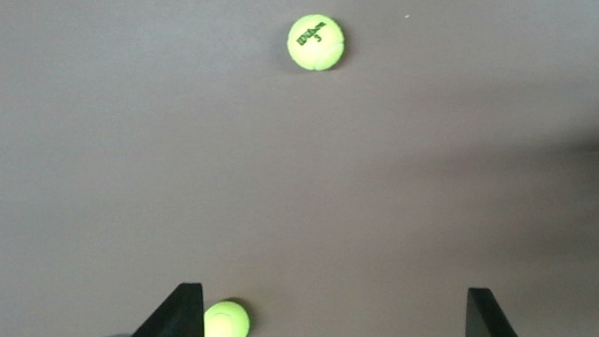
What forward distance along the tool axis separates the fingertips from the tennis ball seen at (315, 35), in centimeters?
38.4 cm

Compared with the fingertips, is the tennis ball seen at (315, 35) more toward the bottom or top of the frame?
top

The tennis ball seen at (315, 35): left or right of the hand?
left

